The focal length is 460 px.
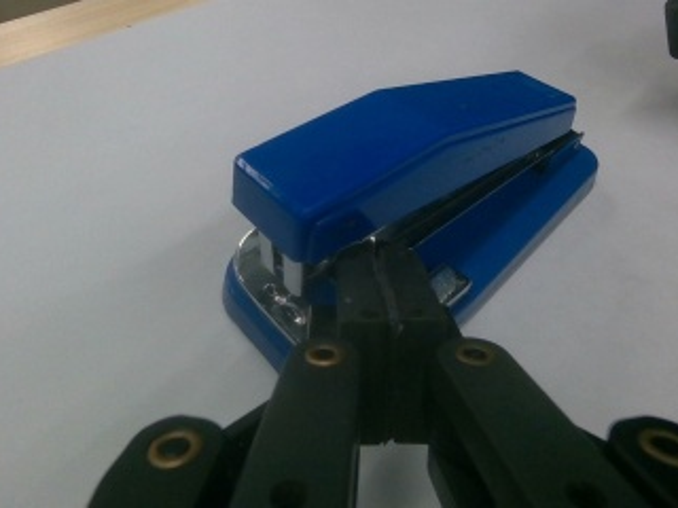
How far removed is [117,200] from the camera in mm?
157

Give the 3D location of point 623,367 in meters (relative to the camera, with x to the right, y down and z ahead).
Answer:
(0.077, 0.031, 0.125)

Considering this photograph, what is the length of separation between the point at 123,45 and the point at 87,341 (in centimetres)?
16.4

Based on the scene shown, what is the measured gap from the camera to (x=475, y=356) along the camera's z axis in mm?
68

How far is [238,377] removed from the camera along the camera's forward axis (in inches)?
4.67

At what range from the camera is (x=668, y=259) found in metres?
0.150

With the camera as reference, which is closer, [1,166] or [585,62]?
[1,166]

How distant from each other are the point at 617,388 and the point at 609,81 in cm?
15.9

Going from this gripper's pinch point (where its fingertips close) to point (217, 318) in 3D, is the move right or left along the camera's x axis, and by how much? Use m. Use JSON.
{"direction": "left", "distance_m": 0.042}

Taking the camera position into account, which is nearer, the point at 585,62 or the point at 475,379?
the point at 475,379

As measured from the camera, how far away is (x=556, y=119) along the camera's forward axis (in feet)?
0.409

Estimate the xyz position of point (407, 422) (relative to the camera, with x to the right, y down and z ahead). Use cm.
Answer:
(1.1, 2.7, 7.4)

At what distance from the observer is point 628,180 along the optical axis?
6.80 inches

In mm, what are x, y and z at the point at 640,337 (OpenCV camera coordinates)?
(85, 24, 131)

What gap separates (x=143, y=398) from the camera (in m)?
0.114

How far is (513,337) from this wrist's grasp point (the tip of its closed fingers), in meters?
0.047

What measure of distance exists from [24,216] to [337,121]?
0.409 ft

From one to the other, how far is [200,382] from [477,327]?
0.077 meters

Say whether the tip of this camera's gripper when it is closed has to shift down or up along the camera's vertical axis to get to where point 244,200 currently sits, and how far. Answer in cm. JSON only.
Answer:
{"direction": "up", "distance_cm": 1.7}

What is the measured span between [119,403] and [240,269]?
4.5 centimetres

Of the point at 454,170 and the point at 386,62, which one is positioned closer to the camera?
the point at 454,170

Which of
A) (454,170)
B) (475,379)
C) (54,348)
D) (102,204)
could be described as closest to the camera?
(475,379)

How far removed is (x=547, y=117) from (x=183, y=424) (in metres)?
0.111

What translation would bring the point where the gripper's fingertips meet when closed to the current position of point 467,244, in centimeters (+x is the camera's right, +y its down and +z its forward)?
(2.9, -1.0, 1.8)

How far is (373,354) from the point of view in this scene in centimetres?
7.1

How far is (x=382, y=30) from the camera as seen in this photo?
240 mm

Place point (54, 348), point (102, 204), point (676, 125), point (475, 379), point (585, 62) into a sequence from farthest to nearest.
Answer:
1. point (585, 62)
2. point (676, 125)
3. point (102, 204)
4. point (54, 348)
5. point (475, 379)
